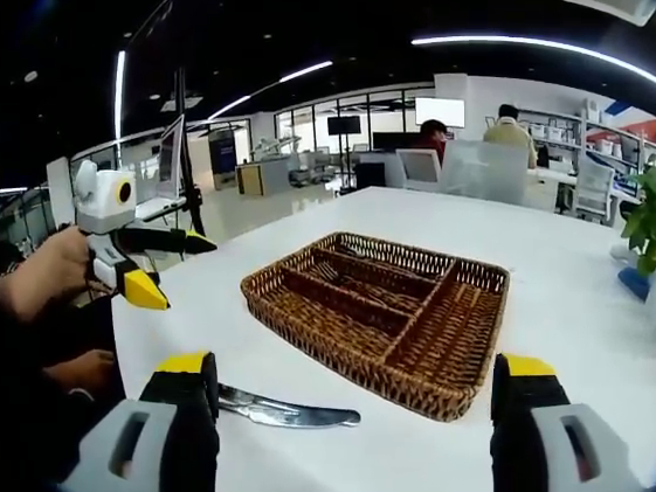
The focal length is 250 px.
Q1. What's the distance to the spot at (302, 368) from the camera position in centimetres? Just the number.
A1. 27.0

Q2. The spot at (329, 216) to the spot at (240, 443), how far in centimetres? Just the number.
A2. 70.6

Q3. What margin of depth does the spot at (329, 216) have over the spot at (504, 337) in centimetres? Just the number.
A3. 55.4

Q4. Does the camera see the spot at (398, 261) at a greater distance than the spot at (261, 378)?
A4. Yes

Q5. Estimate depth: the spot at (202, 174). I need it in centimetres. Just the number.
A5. 548.9

